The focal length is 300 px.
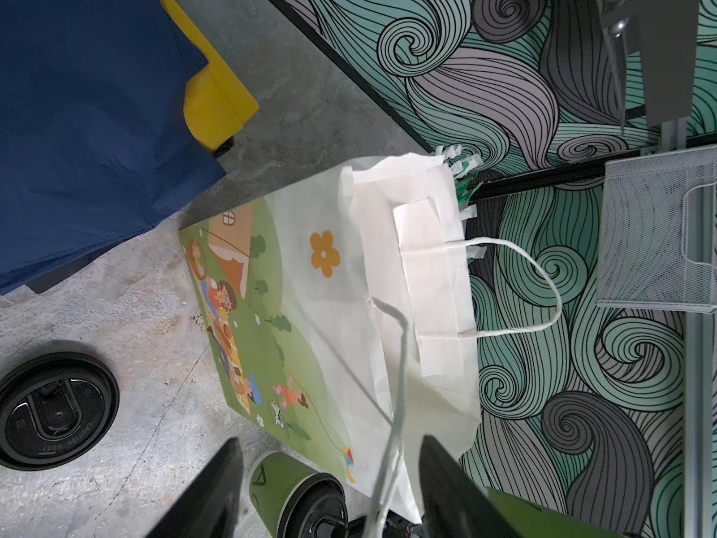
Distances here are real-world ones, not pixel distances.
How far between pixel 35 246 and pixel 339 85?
472 mm

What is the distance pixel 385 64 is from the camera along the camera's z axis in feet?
1.860

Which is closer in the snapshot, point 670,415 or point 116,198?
point 116,198

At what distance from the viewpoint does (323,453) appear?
0.226 metres

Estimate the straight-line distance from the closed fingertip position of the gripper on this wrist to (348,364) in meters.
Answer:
0.086

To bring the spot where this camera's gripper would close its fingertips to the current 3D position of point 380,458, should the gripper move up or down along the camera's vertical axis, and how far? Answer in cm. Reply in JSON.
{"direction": "down", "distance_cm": 5.4}

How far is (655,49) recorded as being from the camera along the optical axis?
319mm

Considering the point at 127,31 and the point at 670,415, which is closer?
the point at 127,31

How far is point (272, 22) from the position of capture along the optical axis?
0.425 m

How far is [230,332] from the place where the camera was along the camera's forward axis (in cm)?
29.4

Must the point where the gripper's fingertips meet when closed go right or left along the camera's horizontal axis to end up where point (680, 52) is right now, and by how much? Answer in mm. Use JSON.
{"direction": "right", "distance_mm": 312}

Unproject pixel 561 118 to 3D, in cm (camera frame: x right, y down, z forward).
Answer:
(40.3, -28.1, 65.1)

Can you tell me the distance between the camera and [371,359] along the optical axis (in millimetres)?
167

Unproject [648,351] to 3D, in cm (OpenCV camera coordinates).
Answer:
(55.9, 15.0, 63.6)

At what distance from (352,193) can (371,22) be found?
47.4 cm

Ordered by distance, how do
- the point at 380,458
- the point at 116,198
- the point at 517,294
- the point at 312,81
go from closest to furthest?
the point at 380,458 < the point at 116,198 < the point at 312,81 < the point at 517,294

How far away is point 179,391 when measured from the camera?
32.2cm

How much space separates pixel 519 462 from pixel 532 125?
704 mm

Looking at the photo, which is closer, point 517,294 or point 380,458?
point 380,458

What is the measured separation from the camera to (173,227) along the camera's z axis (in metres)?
0.323

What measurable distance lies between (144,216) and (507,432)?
847mm

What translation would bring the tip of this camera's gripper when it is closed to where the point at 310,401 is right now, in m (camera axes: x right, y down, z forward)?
(-0.027, 0.038, 0.126)

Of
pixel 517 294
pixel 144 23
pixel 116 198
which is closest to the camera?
pixel 116 198

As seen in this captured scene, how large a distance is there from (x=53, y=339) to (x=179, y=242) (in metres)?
0.138

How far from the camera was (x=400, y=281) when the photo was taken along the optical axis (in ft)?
0.919

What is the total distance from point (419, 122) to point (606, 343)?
0.595m

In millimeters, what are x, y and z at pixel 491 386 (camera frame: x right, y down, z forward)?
(335, 281, 798)
